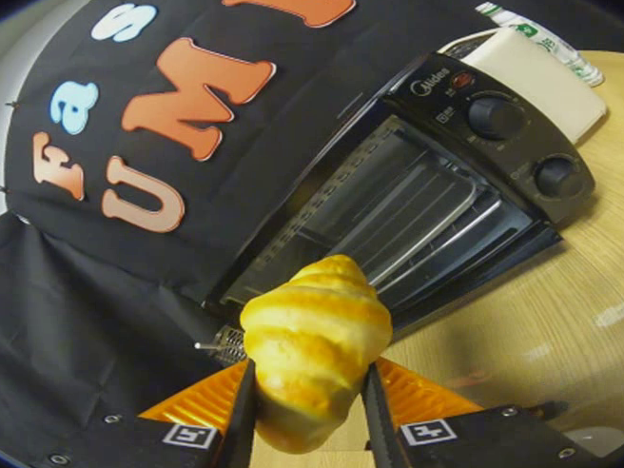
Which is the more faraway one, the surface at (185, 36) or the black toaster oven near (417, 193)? the surface at (185, 36)
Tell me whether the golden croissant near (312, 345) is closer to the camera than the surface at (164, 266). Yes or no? yes
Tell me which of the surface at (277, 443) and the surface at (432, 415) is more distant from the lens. the surface at (277, 443)
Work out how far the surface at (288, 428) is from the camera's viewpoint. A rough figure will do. 10 cm
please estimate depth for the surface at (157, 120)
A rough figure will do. 76 cm
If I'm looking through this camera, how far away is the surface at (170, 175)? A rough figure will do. 88 cm
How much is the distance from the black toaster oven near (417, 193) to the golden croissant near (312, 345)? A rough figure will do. 24 cm
